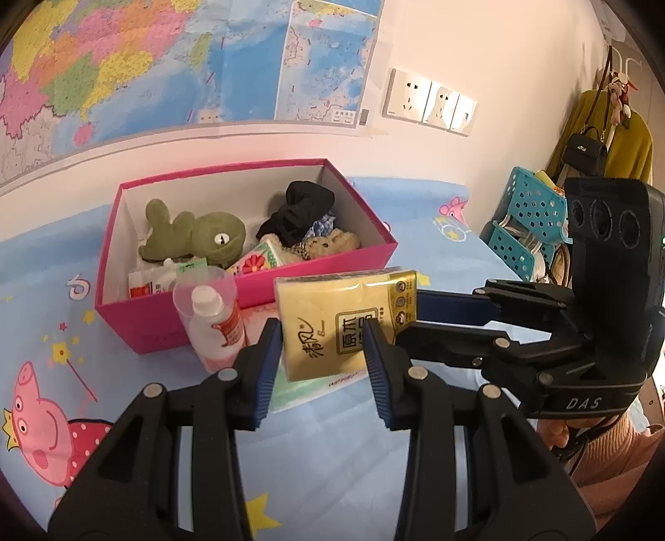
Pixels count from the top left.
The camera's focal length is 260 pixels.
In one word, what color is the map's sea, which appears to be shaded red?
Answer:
Blue.
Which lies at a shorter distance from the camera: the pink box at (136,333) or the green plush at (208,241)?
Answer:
The pink box
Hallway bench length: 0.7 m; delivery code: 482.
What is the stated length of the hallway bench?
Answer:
0.7 m.
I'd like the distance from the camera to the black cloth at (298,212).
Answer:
10.7 inches
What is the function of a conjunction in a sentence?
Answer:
A conjunction joins words, phrases, or clauses together.
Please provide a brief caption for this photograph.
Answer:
A black gripper holds a yellow packet above a table on which a box of assorted items stands.
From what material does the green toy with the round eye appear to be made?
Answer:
Soft knitted or plush fabric.
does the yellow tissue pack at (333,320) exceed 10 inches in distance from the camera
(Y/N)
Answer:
N
